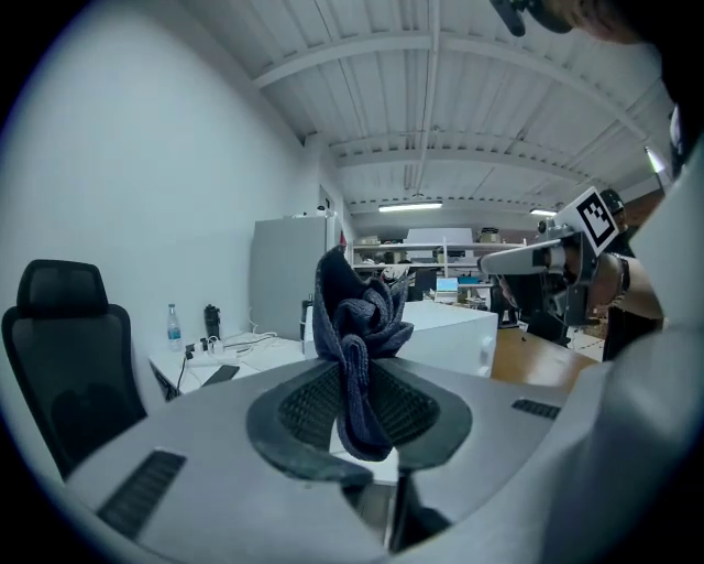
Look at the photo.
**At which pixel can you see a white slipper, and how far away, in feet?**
can't see any white slipper

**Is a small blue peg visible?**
no

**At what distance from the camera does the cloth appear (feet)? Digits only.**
0.3

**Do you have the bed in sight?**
no

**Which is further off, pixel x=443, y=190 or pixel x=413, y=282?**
pixel x=443, y=190

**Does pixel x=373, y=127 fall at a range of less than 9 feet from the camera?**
yes

